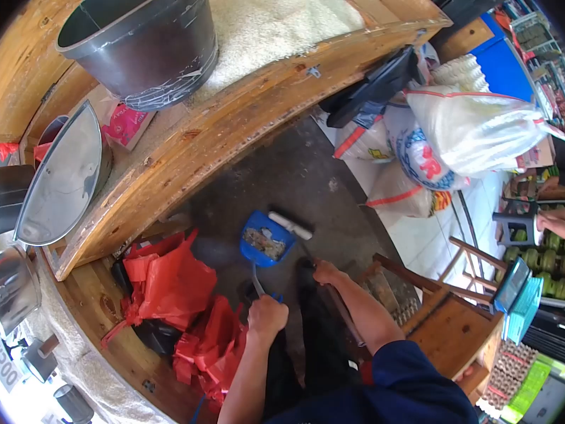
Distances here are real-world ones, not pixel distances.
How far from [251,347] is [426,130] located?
78.6cm

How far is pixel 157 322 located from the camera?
47.4 cm

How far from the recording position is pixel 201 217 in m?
1.105

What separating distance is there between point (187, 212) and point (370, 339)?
101.6 cm

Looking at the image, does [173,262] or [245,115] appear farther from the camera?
[173,262]

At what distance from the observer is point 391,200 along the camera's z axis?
3.235ft

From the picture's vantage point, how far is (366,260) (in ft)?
3.815

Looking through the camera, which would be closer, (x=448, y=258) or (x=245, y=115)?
(x=245, y=115)

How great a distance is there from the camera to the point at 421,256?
1.155 m

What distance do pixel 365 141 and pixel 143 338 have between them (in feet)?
3.730

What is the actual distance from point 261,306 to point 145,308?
1.081 ft

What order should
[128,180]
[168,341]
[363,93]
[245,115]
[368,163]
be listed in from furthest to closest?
[368,163], [363,93], [168,341], [245,115], [128,180]

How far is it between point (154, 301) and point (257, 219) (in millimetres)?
697

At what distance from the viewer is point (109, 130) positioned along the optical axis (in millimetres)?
308

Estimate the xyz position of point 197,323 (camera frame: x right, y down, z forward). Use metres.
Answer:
(-0.266, 0.346, 0.577)

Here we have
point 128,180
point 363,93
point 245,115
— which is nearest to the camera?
point 128,180

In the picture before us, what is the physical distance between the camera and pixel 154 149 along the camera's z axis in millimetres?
267

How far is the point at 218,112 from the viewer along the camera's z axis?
0.934 ft

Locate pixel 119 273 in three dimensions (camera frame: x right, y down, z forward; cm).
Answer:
(-47.8, 17.6, 48.3)

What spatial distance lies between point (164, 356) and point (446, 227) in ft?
5.558

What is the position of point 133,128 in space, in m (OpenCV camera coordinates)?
(-0.305, -0.175, 0.344)

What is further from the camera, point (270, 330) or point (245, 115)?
point (245, 115)

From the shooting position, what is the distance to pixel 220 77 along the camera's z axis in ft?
0.926
